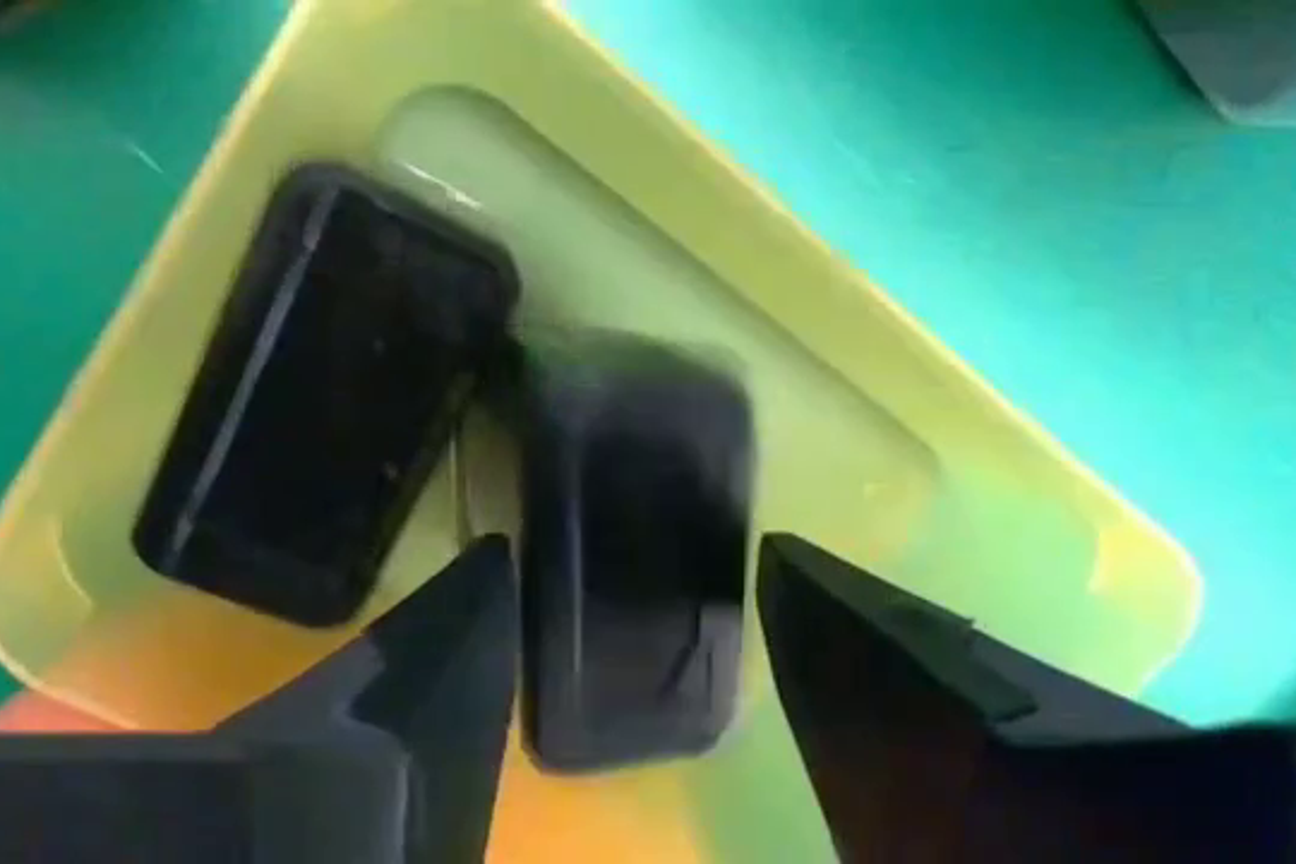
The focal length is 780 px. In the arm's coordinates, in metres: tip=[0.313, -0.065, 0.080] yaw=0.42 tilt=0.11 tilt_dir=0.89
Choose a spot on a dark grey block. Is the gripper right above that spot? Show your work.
Dark grey block: at (620, 541)
Going straight down, the gripper lands at: (647, 567)
Gap right in the picture ≈ -0.004 m
Gap up in the picture ≈ 0.005 m
Picture right, in the arm's axes = (cos(yaw), sin(yaw)) = (cos(0.42), sin(0.42)) = (0.913, 0.408)
Picture up, in the arm's axes = (-sin(yaw), cos(yaw)) = (-0.408, 0.913)
Move = gap right × picture right + gap up × picture up = -0.004 × (0.913, 0.408) + 0.005 × (-0.408, 0.913) = (-0.006, 0.003) m
New position = tip + move = (0.313, -0.065) + (-0.006, 0.003) = (0.307, -0.062) m
Length of the move = √((-0.006)² + 0.003²) = 0.007 m
Lined up (within 0.02 m)? 0.007 < 0.02, so yes
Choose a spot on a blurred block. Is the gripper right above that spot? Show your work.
Blurred block: at (620, 598)
Going straight down, the gripper lands at: (647, 567)
Gap right in the picture ≈ -0.003 m
Gap up in the picture ≈ -0.003 m
Picture right, in the arm's axes = (cos(yaw), sin(yaw)) = (cos(0.42), sin(0.42)) = (0.913, 0.408)
Picture up, in the arm's axes = (-sin(yaw), cos(yaw)) = (-0.408, 0.913)
Move = gap right × picture right + gap up × picture up = -0.003 × (0.913, 0.408) + (-0.003) × (-0.408, 0.913) = (-0.002, -0.004) m
New position = tip + move = (0.313, -0.065) + (-0.002, -0.004) = (0.311, -0.069) m
Length of the move = √((-0.002)² + (-0.004)²) = 0.004 m
Lined up (within 0.02 m)? 0.004 < 0.02, so yes
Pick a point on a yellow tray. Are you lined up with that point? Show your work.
Yellow tray: at (946, 411)
Going straight down, the gripper lands at: (647, 567)
Gap right in the picture ≈ 0.099 m
Gap up in the picture ≈ -0.005 m (measured in the arm's xy plane; from this camera angle, the point appears above the landing spot)
Picture right, in the arm's axes = (cos(yaw), sin(yaw)) = (cos(0.42), sin(0.42)) = (0.913, 0.408)
Picture up, in the arm's axes = (-sin(yaw), cos(yaw)) = (-0.408, 0.913)
Move = gap right × picture right + gap up × picture up = 0.099 × (0.913, 0.408) + (-0.005) × (-0.408, 0.913) = (0.092, 0.036) m
New position = tip + move = (0.313, -0.065) + (0.092, 0.036) = (0.405, -0.029) m
Length of the move = √(0.092² + 0.036²) = 0.099 m
Lined up (within 0.02 m)? 0.099 ≥ 0.02, so no
